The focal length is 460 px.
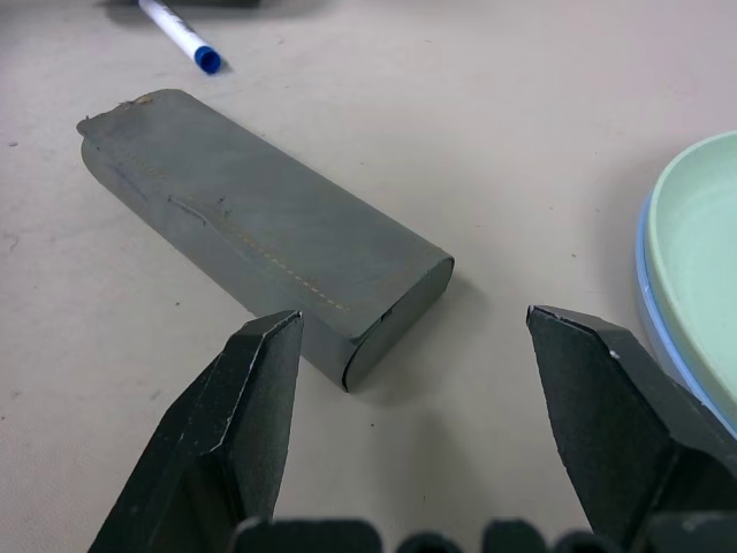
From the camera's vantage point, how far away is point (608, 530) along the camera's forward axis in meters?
0.066

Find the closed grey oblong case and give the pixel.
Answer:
[263, 239]

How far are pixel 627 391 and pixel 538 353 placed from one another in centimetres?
3.2

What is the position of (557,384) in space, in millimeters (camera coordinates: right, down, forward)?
(36, 20, 83)

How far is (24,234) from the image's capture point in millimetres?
134

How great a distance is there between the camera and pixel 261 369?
0.070 m

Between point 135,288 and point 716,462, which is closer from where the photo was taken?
point 716,462

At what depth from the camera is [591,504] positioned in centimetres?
7.0

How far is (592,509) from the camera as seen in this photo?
70 mm

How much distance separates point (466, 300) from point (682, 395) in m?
0.062

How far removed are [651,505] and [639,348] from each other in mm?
22

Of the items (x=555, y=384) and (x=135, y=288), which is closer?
(x=555, y=384)

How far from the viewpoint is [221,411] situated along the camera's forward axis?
6.0 cm

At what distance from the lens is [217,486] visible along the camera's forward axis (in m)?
0.058

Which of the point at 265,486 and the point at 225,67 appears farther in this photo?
the point at 225,67

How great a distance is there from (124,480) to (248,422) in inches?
1.58

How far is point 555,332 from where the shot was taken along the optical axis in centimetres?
8.5

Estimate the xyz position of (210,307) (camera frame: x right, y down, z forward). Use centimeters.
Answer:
(-4.1, 0.8, 12.1)
